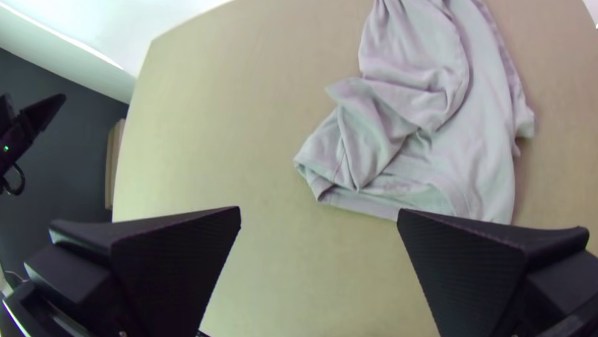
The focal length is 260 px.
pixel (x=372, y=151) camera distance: 32.1 centimetres.
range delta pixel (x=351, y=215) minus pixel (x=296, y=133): -5.5 centimetres.
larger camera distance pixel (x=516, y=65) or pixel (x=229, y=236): Pixel (x=516, y=65).
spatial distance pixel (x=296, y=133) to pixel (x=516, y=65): 35.1 centimetres.
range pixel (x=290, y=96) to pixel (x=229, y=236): 32.9 centimetres.
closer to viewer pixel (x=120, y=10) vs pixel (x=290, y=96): Pixel (x=290, y=96).
